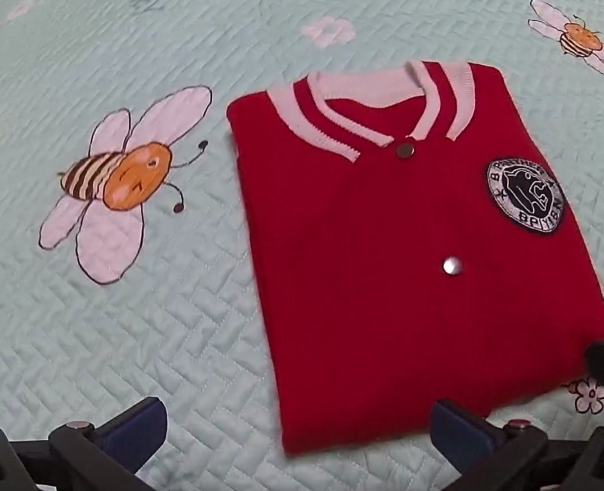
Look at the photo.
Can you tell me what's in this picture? A folded red jacket with white-striped trim and a black-and-white badge lies on a pale mint quilted cover printed with bees and flowers, with a gripper's two jaws at the bottom edge.
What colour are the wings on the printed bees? Pale pink
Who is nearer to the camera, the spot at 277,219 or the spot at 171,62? The spot at 277,219.
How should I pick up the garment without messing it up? Support it from underneath, keeping it folded
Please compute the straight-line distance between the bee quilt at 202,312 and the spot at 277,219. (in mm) 86mm.
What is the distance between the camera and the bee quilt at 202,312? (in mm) 285mm.
